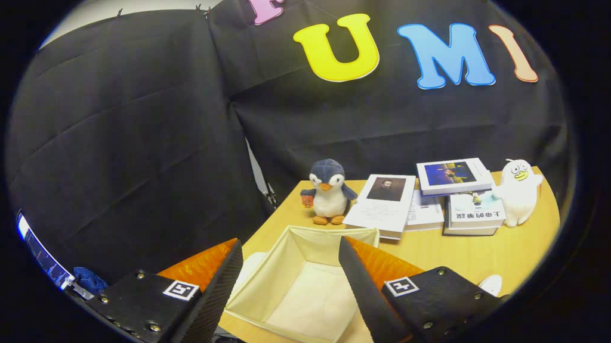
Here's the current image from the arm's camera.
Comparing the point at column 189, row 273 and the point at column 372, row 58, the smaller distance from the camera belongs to the point at column 189, row 273.
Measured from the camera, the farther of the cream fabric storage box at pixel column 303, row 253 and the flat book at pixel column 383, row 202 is the flat book.
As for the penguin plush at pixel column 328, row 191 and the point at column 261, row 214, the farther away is the point at column 261, row 214.
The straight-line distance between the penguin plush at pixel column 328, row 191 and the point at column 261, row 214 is 74.5 cm.
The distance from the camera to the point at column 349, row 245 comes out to 12.8 cm.
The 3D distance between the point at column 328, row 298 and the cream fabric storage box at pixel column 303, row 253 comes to 14.9 cm.
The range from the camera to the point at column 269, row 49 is 74.5 cm.
